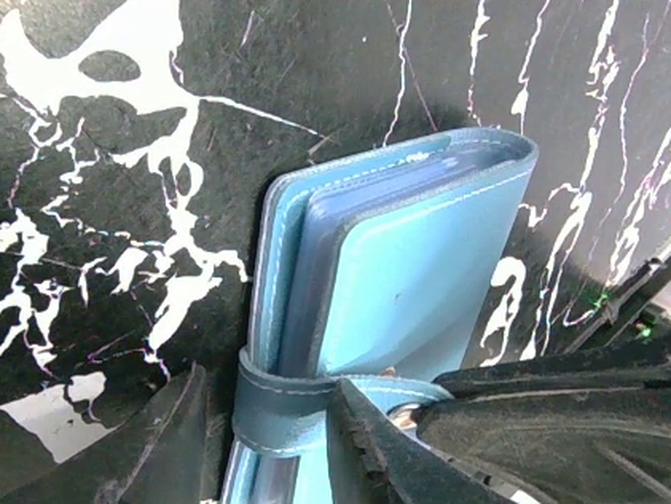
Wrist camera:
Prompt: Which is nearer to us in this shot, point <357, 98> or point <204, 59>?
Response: Point <204, 59>

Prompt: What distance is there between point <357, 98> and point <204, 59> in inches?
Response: ~1.6 inches

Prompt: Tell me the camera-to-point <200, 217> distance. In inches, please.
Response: ~4.9 inches

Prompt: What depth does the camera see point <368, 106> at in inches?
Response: ~5.8 inches

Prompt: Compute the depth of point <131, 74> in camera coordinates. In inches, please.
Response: ~4.0 inches

